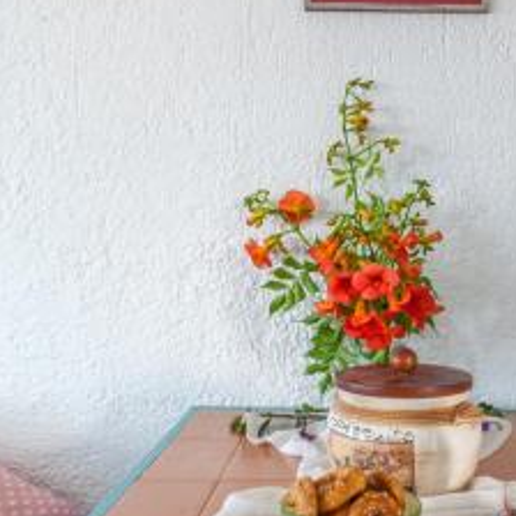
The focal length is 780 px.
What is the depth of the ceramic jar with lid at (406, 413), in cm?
90.3
